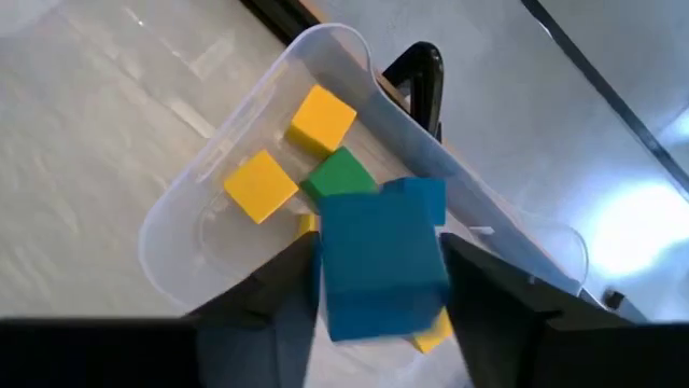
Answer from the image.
How far off is the spot at (498, 134) from whoever took this picture? In cm, please. No need to be exact.

130 centimeters

What is the direct line distance between the spot at (646, 55) and the spot at (523, 168)? In cm, please. No need to be exact.

89 centimeters

Quick one: the spot at (369, 252) or the spot at (523, 168), which is farther out from the camera?

the spot at (523, 168)

Less than 71 centimeters from the camera: is that where the spot at (646, 55) is? Yes or no?

no

